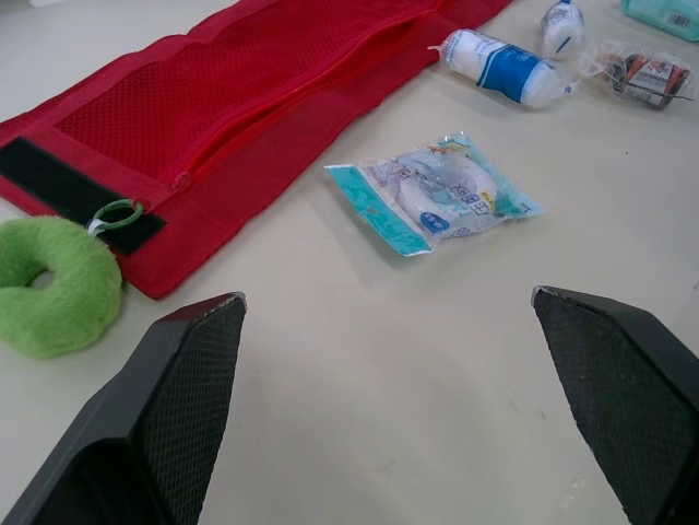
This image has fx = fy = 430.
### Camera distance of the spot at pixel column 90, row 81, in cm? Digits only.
25.8

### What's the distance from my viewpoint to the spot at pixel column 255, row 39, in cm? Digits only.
29.9

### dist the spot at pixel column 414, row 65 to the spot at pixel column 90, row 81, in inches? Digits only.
8.3

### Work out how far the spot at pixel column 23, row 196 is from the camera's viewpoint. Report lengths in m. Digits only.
0.199

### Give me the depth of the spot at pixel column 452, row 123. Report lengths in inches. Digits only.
10.7

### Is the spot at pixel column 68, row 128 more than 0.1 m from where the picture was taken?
Yes.

